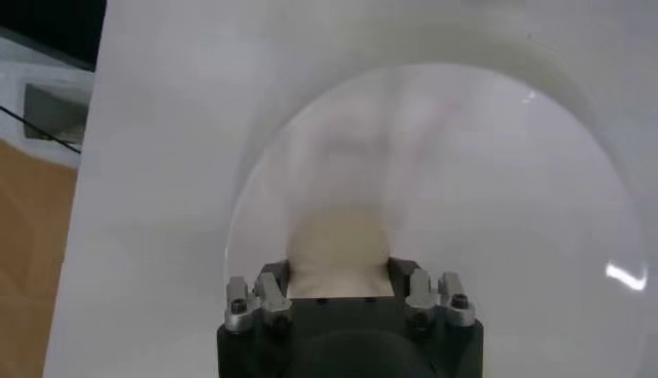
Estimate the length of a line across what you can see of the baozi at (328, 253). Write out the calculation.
Physical span ≈ 7.1 cm
Edges: (287, 253), (389, 253)
Span in the image = 389 - 287 = 102 px
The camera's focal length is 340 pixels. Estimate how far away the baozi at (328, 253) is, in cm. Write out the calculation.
Distance = focal length · physical span / span in the image = 340 · 7.1 / 102 = 23.7 cm
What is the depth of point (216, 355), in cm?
26.9
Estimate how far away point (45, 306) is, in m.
1.07
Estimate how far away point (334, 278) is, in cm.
23.2
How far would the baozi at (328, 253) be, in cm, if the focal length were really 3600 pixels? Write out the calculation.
Distance = focal length · physical span / span in the image = 3600 · 7.1 / 102 = 250.6 cm
